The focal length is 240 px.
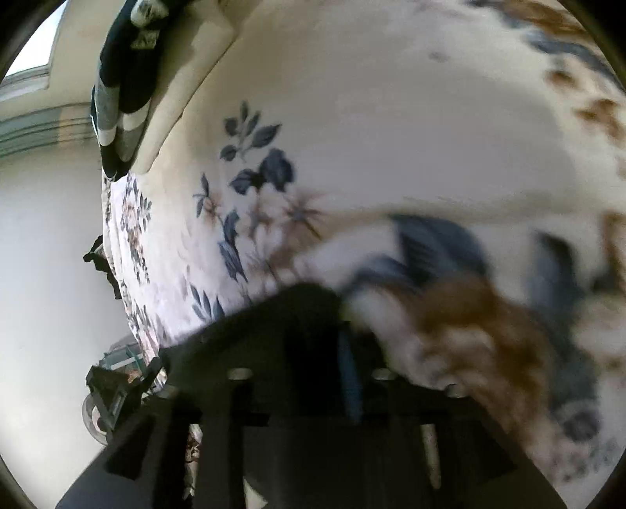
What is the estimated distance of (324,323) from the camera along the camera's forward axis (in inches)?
5.92

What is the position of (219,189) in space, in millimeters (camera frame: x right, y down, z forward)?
(-81, -67, 194)

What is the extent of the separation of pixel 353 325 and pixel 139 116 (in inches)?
12.04

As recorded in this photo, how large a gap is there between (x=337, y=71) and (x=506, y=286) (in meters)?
0.156

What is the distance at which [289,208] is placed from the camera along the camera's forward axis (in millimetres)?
158

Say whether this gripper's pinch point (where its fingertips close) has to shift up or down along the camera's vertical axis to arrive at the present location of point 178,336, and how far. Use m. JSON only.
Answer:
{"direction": "down", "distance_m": 0.077}

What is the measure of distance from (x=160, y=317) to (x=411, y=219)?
0.417 metres

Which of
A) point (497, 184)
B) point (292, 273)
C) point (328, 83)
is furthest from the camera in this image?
point (292, 273)

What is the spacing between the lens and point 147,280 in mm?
362

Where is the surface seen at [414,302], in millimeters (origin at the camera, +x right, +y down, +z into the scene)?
(58, 21, 125)

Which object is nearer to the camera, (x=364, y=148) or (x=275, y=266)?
(x=364, y=148)

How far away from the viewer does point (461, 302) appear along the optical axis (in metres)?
0.110

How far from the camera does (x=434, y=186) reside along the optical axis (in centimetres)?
10.5

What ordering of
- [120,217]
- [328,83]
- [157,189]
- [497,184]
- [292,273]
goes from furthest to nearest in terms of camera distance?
[120,217], [157,189], [292,273], [328,83], [497,184]

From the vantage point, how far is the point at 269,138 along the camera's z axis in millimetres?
152

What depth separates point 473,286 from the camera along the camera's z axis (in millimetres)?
104

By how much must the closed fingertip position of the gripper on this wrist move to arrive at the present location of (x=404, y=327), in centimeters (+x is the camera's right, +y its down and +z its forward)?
(5.4, 0.0, 0.2)

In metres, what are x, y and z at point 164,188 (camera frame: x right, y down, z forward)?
(-0.186, -0.098, 0.254)

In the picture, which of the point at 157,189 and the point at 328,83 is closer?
the point at 328,83

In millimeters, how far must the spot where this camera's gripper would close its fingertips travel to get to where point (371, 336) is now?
41

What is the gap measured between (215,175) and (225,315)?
0.137 metres

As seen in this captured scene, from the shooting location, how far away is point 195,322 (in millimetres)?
282

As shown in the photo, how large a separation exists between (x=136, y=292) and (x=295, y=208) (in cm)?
48.6

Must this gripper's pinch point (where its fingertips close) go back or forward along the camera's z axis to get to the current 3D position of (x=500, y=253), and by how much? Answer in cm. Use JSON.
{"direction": "back", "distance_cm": 3.6}

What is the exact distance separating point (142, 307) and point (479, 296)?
22.64 inches

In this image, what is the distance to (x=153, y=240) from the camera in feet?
1.003

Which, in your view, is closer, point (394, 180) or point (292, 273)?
point (394, 180)
